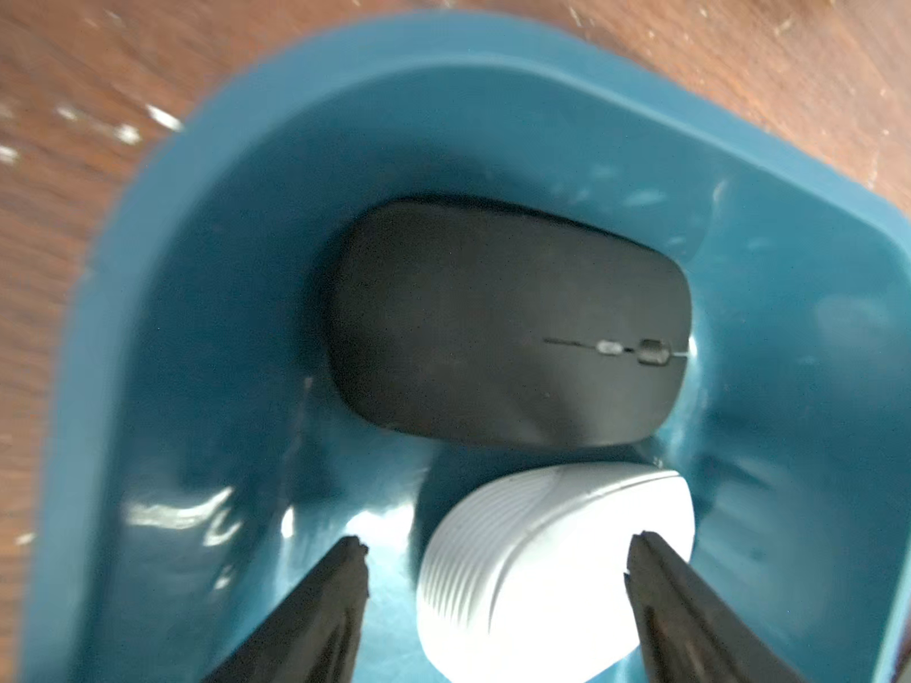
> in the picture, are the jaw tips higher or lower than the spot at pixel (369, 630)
Higher.
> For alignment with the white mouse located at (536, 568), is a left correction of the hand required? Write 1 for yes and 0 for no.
0
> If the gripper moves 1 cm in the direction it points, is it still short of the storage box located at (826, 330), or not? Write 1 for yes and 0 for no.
1
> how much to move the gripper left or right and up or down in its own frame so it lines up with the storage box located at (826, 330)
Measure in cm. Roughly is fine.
Right by 9 cm, up by 4 cm.
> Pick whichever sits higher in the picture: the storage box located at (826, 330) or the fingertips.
The storage box located at (826, 330).
